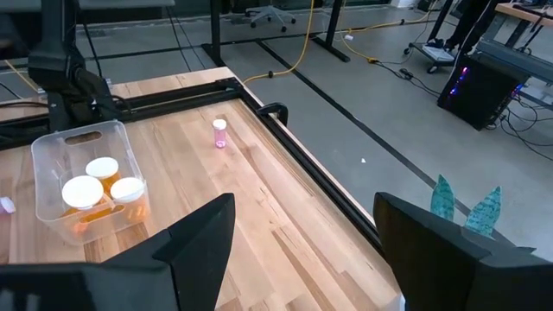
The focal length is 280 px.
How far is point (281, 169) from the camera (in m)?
0.60
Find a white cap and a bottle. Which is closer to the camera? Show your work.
White cap: at (83, 189), depth ≈ 38.0 cm
Bottle: at (219, 123), depth ≈ 59.4 cm
Compare the depths: 38.0 < 59.4
Closer to the camera: white cap
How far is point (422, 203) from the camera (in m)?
1.77
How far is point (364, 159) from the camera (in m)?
2.01
